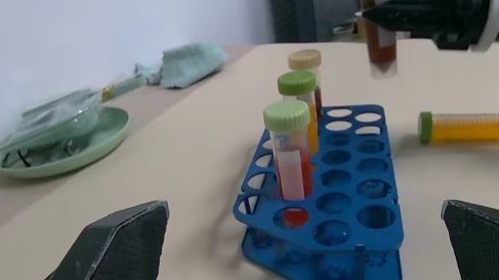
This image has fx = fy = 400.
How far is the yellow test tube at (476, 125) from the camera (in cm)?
44.1
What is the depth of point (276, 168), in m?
0.308
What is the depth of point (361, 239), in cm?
26.4
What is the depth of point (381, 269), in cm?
29.1
